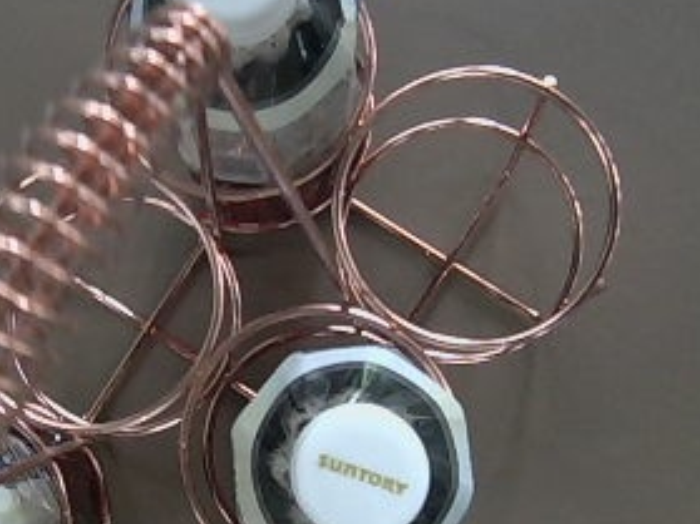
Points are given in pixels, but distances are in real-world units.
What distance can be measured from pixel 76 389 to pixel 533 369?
0.185m

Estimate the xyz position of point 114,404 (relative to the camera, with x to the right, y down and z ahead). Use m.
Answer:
(-0.096, 0.058, 0.469)

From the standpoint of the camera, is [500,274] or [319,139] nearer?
[319,139]

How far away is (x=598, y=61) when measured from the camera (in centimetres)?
48.9

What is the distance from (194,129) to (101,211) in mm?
176

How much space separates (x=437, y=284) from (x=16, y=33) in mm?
207

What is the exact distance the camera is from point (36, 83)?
1.606 feet

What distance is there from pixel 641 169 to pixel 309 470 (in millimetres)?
276

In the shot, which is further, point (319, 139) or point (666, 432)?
point (666, 432)

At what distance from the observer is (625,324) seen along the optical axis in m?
0.473

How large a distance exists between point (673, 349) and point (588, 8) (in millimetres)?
142

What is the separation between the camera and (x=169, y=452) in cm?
46.6

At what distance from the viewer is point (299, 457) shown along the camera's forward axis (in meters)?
0.251

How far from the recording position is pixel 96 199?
15.2 cm

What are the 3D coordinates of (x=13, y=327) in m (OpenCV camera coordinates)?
(-0.045, 0.009, 0.152)

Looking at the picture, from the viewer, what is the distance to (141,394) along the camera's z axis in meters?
0.469

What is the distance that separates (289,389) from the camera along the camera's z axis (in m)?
0.288

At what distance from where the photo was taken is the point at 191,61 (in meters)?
0.162

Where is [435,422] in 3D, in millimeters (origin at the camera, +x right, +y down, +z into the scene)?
(21, 39, 286)

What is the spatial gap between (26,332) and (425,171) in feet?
1.126
